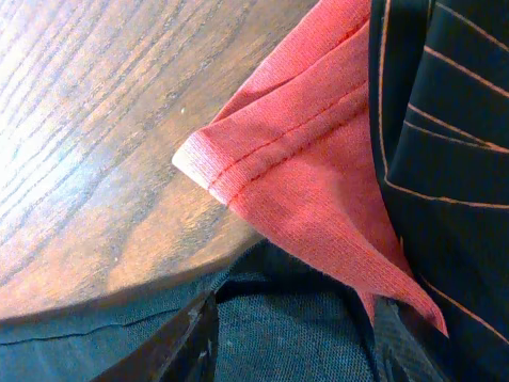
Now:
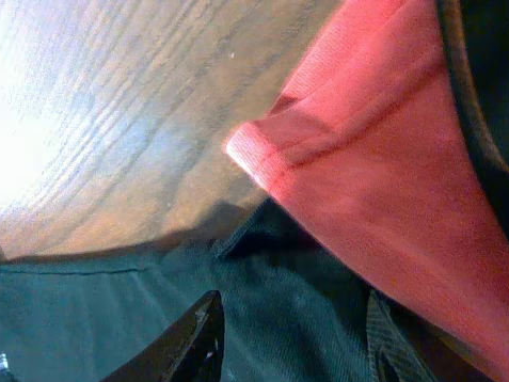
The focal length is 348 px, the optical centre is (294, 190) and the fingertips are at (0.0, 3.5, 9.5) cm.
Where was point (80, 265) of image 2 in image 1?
[1, 332]
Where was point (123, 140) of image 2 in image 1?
[57, 192]
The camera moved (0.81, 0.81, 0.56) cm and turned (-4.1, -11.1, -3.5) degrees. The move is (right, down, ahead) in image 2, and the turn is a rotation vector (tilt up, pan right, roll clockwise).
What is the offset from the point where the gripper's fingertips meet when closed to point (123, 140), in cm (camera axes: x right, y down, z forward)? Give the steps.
In image 1: (57, 192)
Lens distortion: small
Corrected for the turn = (57, 192) rotated by (4.1, 11.1, 3.5) degrees = (146, 157)
Parallax in x = 146 - 123 = 23 px
Pixels from centre = 146 - 294 = -148 px
Depth = (focal length * move right - pixels from centre * move ahead) / parallax = (348 * 0.81 - (-148) * 0.56) / 23 = (281.88 - (-82.88)) / 23 = 364.76 / 23 = 15.9 cm
Right of the camera = (x - centre x) * depth / focal length = (123 - 294) * 15.9 / 348 = -7.8 cm
Down from the camera = (y - centre y) * depth / focal length = (140 - 190) * 15.9 / 348 = -2.3 cm
Offset = (right, down, depth) - fingertips = (-7.8, -2.3, 15.9) - (0.0, 3.5, 9.5) = (-7.8, -5.8, 6.4) cm
Between the fingers? no
